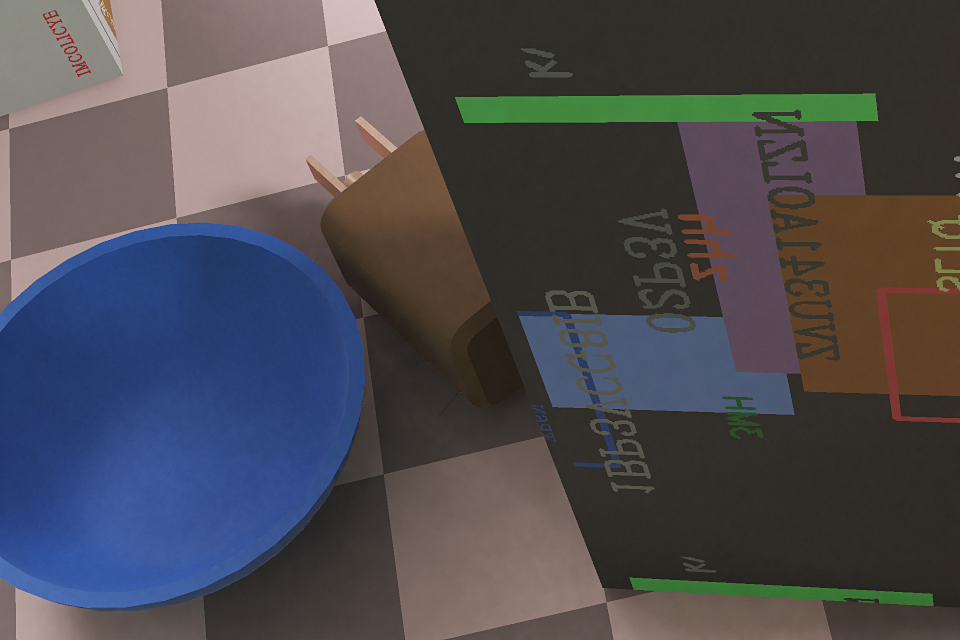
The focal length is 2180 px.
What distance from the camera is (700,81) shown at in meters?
0.261

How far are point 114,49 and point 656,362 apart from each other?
20.5cm

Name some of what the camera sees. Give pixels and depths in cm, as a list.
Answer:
- bowl [170,414]: 42.3 cm

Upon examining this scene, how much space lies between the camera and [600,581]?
0.383m

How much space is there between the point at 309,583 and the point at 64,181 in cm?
11.9

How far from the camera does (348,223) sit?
1.342 ft

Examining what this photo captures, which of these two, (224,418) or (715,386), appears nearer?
(715,386)

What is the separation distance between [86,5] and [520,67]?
221 millimetres

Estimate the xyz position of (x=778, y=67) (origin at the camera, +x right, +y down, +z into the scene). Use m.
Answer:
(0.035, -0.030, 0.256)

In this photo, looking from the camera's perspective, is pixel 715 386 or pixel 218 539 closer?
pixel 715 386

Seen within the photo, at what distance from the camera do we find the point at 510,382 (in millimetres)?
408

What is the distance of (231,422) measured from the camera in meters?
0.418

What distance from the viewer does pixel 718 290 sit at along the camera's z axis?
0.979 ft

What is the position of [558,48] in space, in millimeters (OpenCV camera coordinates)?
(9, -32, 260)

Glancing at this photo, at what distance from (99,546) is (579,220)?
0.512ft

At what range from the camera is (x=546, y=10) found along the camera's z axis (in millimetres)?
254

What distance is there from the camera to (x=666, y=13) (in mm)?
251

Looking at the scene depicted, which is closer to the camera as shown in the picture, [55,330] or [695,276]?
[695,276]
